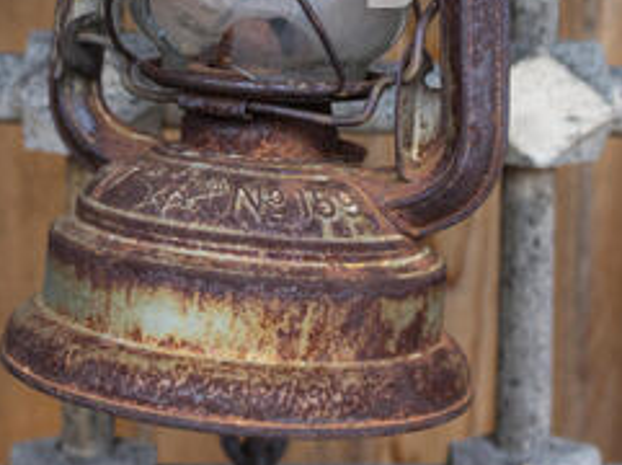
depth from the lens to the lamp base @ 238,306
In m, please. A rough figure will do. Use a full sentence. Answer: The lamp base @ 238,306 is at a depth of 0.57 m.
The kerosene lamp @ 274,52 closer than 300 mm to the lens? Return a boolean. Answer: False
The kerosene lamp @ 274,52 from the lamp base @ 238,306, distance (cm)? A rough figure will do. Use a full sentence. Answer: Measured point to point, the kerosene lamp @ 274,52 and the lamp base @ 238,306 are 7 cm apart.
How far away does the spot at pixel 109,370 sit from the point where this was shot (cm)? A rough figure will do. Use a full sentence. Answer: The camera is separated from the spot at pixel 109,370 by 57 cm.
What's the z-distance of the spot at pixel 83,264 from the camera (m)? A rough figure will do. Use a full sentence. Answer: In camera coordinates, the spot at pixel 83,264 has a depth of 0.59 m.
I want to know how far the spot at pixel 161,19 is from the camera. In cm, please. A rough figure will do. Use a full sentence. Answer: The estimated depth of the spot at pixel 161,19 from the camera is 63 cm.
